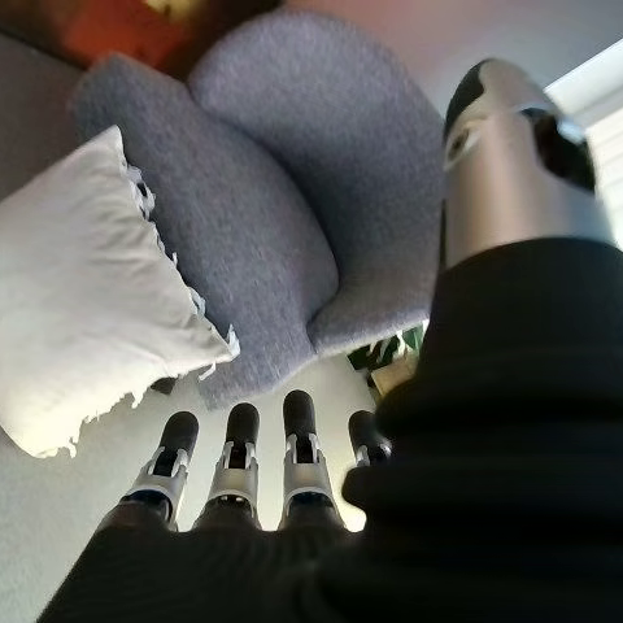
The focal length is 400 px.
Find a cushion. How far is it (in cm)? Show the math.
Pixel: (57, 295)
Opposite edges: (11, 196), (126, 392)
Size in the image = √((126 - 11)² + (392 - 196)²) = 227 px
True size ≈ 31.9 cm
Depth = focal length × true size / size in the image = 400 × 31.9 / 227 = 56.2 cm
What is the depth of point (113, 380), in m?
0.551
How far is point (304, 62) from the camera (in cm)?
81.4
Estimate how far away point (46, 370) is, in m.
0.538
